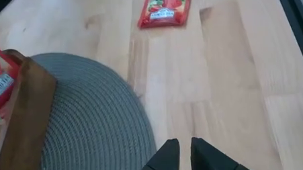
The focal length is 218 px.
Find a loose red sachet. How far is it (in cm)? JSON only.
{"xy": [166, 6], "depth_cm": 28.9}
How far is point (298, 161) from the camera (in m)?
0.175
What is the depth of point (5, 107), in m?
0.227
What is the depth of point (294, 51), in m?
0.217
